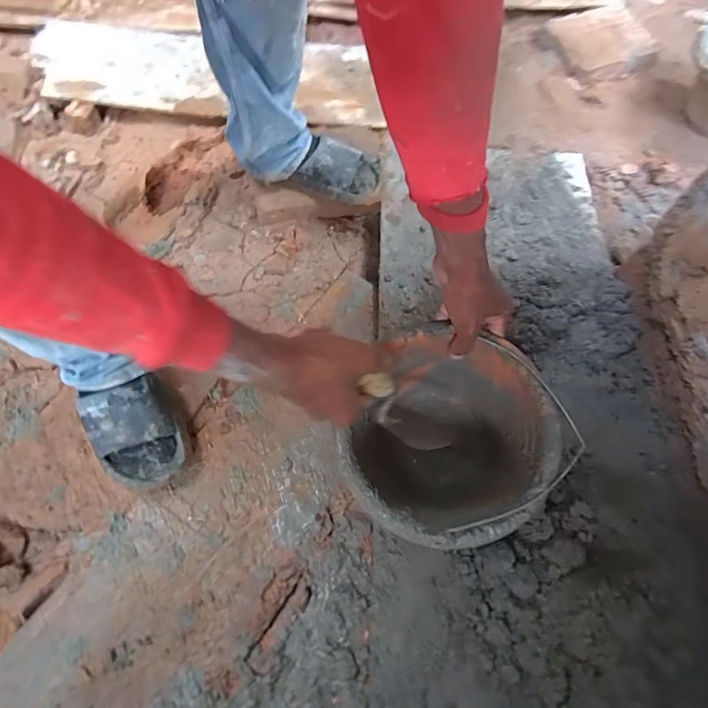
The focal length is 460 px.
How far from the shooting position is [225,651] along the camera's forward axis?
0.590 metres

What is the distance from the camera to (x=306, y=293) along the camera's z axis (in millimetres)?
866

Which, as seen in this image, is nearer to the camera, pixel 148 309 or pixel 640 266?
pixel 148 309

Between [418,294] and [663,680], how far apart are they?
620mm

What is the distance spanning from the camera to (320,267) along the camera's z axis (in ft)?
2.938

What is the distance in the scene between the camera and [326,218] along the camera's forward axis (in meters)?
0.952

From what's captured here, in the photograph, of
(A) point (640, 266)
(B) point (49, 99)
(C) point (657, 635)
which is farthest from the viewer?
(B) point (49, 99)

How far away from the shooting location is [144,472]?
64.3 centimetres

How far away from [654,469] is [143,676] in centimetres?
75.8

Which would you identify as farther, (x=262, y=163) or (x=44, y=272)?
(x=262, y=163)

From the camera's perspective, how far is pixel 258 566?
2.086 feet

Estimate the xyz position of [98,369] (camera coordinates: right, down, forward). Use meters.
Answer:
(-0.350, 0.022, 0.626)

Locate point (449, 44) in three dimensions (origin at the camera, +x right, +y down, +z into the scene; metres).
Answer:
(0.061, -0.198, 0.293)

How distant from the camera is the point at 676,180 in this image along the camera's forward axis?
104.4 cm

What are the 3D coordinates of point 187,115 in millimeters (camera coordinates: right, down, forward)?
(-376, -541, 1036)

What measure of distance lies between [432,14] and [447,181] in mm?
119

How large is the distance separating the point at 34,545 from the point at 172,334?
1.825 ft

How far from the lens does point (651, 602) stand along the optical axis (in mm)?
562

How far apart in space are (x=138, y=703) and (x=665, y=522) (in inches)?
28.73

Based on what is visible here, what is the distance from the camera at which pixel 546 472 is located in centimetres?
51.9

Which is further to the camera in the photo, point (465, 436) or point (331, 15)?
point (331, 15)

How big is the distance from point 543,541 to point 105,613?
0.590 m

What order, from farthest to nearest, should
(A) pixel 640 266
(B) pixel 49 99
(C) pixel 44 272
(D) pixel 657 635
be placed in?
1. (B) pixel 49 99
2. (A) pixel 640 266
3. (D) pixel 657 635
4. (C) pixel 44 272
